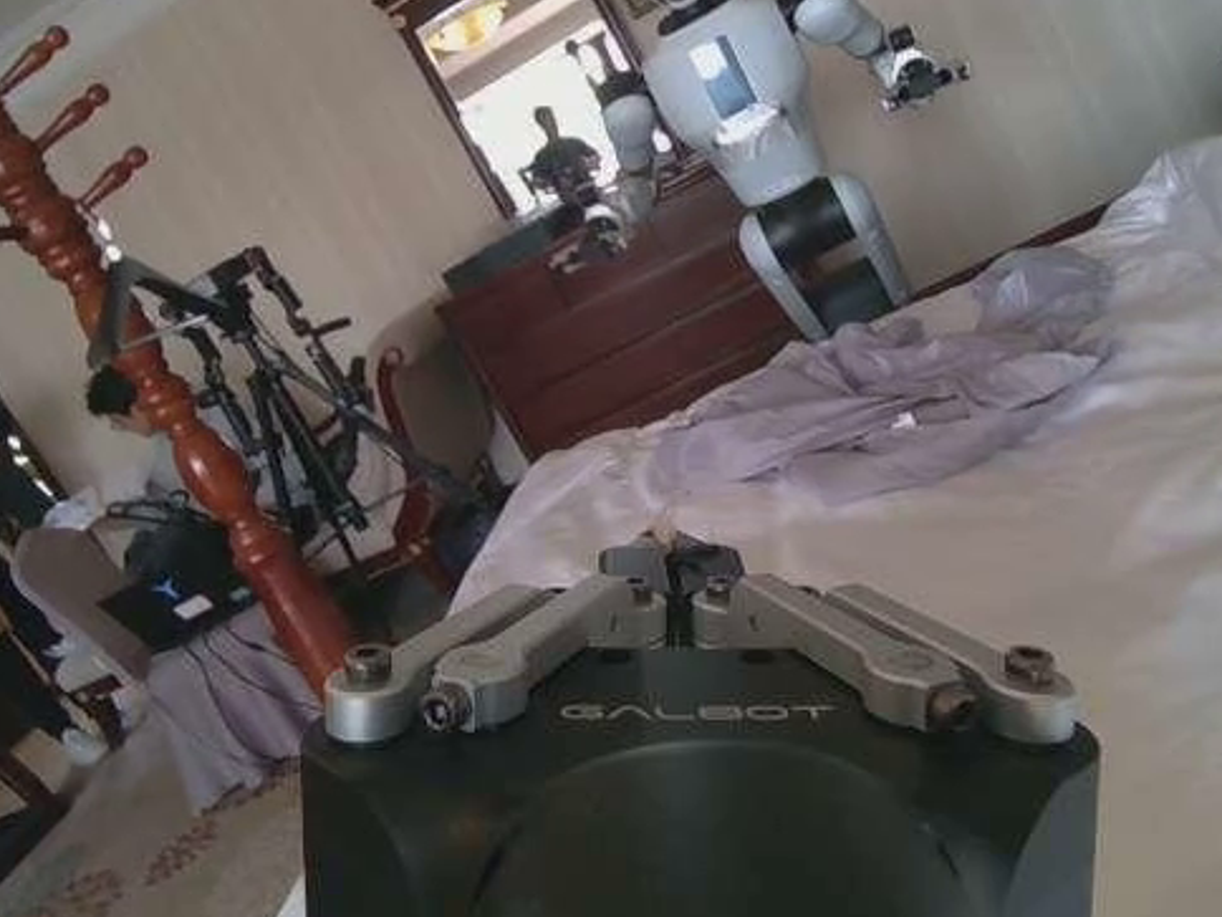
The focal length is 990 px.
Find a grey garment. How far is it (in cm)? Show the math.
Location: (859, 415)
Edge pixels: (679, 489), (1096, 317)
Apparent size = √((1096 - 679)² + (489 - 317)²) = 451 px
Physical size ≈ 55.9 cm
Distance from the camera = focal length · physical size / apparent size = 990 · 55.9 / 451 = 122.7 cm
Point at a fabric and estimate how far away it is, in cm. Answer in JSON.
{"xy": [1208, 531], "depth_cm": 70.7}
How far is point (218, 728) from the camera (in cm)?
269.5
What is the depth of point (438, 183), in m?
3.67
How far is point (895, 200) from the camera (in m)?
3.46
